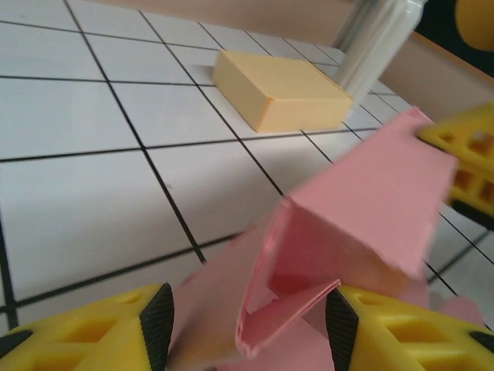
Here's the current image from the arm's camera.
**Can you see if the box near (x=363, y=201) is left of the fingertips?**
no

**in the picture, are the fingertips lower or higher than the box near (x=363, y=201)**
lower

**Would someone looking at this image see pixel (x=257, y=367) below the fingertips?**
yes

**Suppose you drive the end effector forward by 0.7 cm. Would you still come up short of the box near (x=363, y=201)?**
yes

